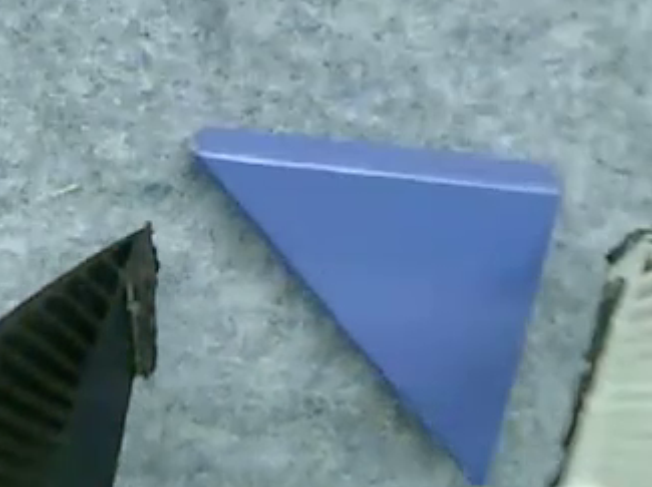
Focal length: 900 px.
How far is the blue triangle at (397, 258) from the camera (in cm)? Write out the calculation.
Real span ≈ 3.1 cm
Endpoints: (333, 314), (513, 160)
Span in the image = √((513 - 333)² + (314 - 160)²) = 237 px
Distance = focal length · real span / span in the image = 900 · 3.1 / 237 = 11.8 cm
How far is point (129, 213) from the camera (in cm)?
12.5
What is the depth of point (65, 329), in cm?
10.6
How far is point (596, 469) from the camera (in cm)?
8.0
